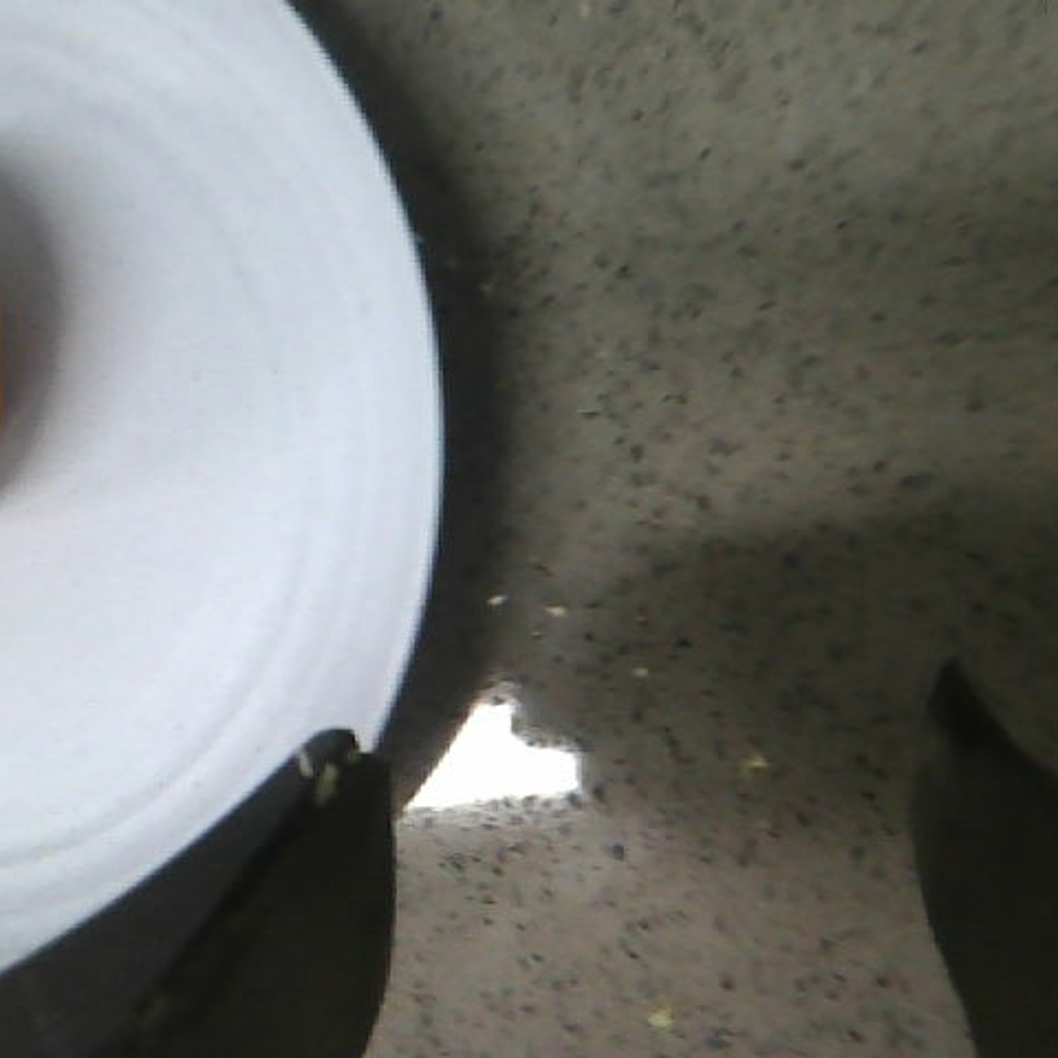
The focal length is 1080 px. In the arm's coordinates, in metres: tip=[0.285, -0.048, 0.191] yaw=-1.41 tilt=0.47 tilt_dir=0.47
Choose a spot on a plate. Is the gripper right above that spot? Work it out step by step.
Plate: at (177, 571)
Going straight down, the gripper lands at: (714, 716)
Error right in the picture ≈ -0.099 m
Error up in the picture ≈ 0.029 m
Picture right, in the arm's axes = (cos(yaw), sin(yaw)) = (cos(-1.41), sin(-1.41)) = (0.160, -0.987)
Picture up, in the arm's axes = (-sin(yaw), cos(yaw)) = (0.987, 0.160)
Move = error right × picture right + error up × picture up = -0.099 × (0.160, -0.987) + 0.029 × (0.987, 0.160) = (0.013, 0.102) m
Goal = tip + move = (0.285, -0.048) + (0.013, 0.102) = (0.298, 0.054) m
Length of the move = √(0.013² + 0.102²) = 0.103 m
Lined up (within 0.02 m)? 0.103 ≥ 0.02, so no
